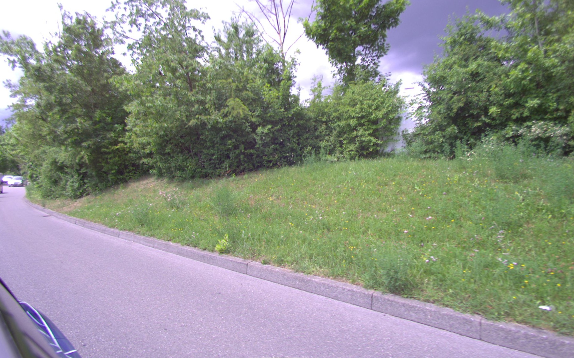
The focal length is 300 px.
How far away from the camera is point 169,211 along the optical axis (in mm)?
8041

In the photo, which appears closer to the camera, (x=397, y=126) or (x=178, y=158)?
(x=397, y=126)

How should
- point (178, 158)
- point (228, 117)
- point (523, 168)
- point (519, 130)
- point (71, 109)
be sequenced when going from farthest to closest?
point (71, 109) → point (178, 158) → point (228, 117) → point (519, 130) → point (523, 168)

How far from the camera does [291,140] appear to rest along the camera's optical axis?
426 inches

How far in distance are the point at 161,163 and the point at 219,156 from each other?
3.49 meters

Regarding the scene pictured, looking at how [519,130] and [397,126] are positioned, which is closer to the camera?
[519,130]

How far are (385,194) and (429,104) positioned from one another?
4.79 metres

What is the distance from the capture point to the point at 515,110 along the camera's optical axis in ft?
23.2

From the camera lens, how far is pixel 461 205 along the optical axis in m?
5.18

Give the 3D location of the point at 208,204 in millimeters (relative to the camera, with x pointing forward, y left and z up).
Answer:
(8285, 2054, -720)

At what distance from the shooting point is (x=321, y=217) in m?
5.62

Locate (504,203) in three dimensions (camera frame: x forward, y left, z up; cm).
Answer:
(444, -330, -37)

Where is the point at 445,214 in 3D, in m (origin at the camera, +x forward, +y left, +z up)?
(5.04, -2.76, -0.60)

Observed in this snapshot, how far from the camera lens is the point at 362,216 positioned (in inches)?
222

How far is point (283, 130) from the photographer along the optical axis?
1148cm

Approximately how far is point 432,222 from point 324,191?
2809 mm

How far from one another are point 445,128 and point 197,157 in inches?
338

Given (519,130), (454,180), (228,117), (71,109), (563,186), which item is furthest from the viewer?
(71,109)

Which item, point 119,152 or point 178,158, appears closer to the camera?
point 178,158

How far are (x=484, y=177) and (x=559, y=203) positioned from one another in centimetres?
172

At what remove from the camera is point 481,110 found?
7.86 m

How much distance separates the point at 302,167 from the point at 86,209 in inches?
358

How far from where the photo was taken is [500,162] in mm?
6924
